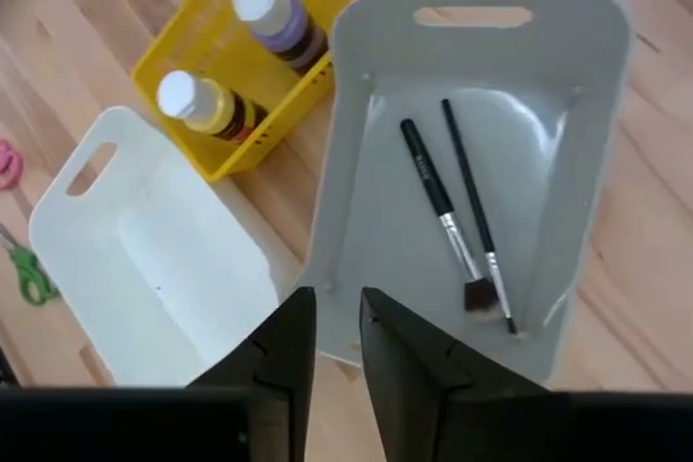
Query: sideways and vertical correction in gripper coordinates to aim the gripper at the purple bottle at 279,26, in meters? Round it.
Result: 0.02 meters to the left and 0.08 meters up
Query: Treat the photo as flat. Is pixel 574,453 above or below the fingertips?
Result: below
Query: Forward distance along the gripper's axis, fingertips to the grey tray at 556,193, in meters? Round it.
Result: about 0.14 meters
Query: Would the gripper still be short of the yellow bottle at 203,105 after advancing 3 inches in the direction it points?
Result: yes
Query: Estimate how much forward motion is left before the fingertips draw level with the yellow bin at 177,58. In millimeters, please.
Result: about 250 millimeters
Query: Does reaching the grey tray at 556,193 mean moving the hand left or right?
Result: right
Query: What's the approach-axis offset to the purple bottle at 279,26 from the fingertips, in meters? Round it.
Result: about 0.16 meters
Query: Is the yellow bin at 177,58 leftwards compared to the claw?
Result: yes
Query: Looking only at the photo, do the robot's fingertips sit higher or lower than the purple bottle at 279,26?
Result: lower
